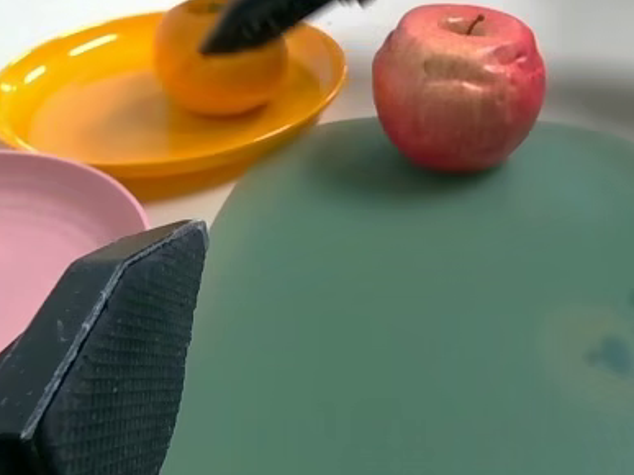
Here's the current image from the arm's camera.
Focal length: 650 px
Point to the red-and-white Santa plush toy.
not in the image
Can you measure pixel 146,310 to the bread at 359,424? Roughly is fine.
no bread in view
